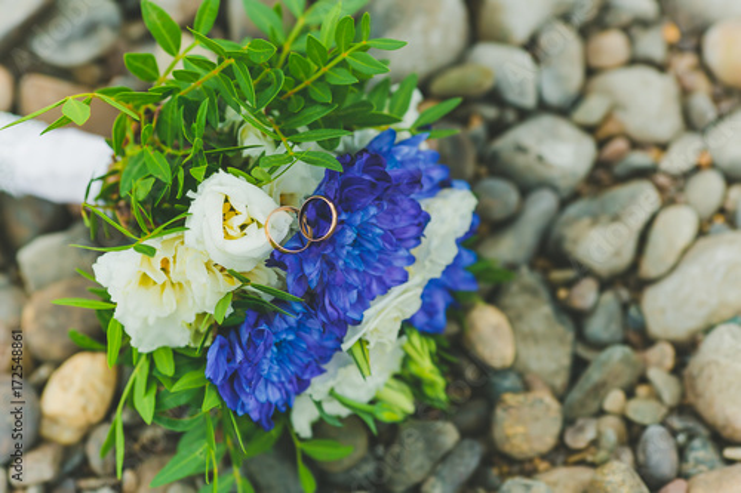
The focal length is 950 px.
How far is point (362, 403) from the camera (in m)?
0.51
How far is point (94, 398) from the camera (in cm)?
55.2
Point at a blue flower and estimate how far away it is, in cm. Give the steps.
Position in the image: (270, 361)
Edges: (220, 393), (323, 326)
Span in the image = √((323 - 220)² + (393 - 326)²) = 123 px
True span ≈ 5.9 cm
Distance from the camera = focal length · true span / span in the image = 950 · 5.9 / 123 = 45.6 cm
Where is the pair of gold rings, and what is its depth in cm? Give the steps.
Position in the image: (303, 224)
Edges: (267, 237), (335, 210)
Span in the image = √((335 - 267)² + (237 - 210)²) = 73 px
True span ≈ 3.3 cm
Distance from the camera = focal length · true span / span in the image = 950 · 3.3 / 73 = 42.9 cm
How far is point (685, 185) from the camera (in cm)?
62.3
